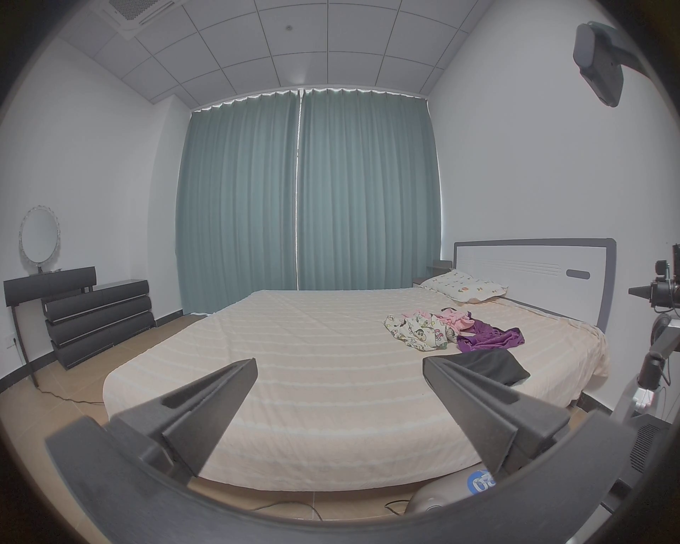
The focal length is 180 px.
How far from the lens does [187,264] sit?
1.902 meters

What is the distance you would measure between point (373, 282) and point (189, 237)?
2295 mm

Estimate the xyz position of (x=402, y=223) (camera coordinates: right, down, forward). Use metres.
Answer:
(0.725, -0.553, 1.997)

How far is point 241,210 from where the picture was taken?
1876 mm

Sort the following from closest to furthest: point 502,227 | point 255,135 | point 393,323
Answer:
point 393,323, point 502,227, point 255,135

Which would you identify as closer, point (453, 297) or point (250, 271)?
point (453, 297)

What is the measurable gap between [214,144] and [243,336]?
96.54 inches

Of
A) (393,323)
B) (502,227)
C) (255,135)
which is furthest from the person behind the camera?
(255,135)

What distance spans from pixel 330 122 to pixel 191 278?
8.366 ft

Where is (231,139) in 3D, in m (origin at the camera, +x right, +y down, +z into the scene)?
(-1.326, -1.645, 1.768)

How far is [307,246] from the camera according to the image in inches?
77.93

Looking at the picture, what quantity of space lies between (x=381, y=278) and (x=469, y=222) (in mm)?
1090

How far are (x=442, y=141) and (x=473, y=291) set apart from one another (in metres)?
1.800

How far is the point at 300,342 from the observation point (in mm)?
693

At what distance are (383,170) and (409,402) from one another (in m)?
2.154

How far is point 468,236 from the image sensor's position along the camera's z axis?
1532 millimetres

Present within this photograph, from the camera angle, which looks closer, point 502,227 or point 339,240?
point 502,227

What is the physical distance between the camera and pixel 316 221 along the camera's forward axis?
1.950 m

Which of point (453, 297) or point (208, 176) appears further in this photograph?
point (208, 176)

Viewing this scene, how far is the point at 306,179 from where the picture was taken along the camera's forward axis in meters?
1.884

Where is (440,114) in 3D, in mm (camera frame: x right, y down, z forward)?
(1227, -1887, 1599)

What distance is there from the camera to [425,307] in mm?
1077

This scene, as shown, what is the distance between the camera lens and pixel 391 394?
404 mm
